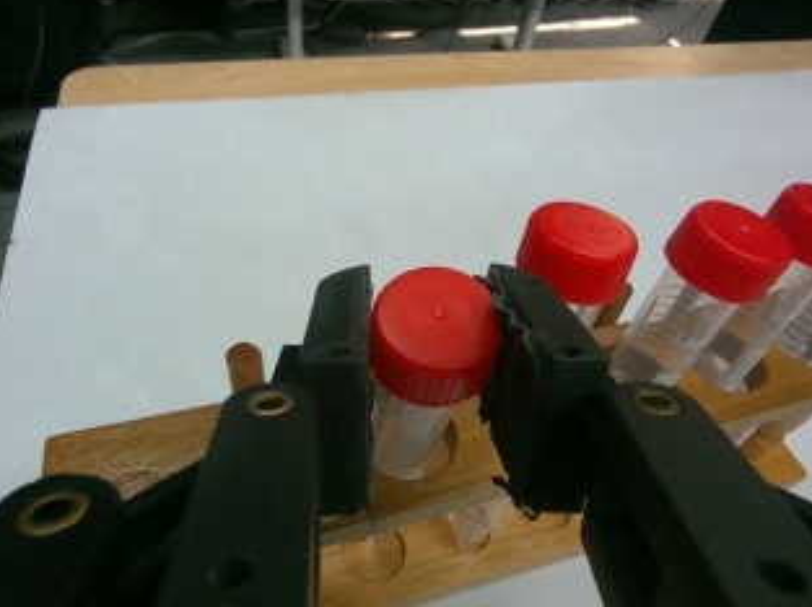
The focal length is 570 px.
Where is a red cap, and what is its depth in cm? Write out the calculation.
Pixel: (577, 250)
Opposite edges: (524, 232), (626, 271)
Apparent span = √((626 - 524)² + (271 - 232)²) = 109 px
Actual span ≈ 1.9 cm
Distance = focal length × actual span / apparent span = 570 × 1.9 / 109 = 9.9 cm
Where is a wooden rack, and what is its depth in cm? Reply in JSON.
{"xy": [393, 559], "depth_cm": 17.5}
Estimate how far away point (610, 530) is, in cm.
7.0
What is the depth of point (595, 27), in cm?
209.9
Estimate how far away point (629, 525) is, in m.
0.067
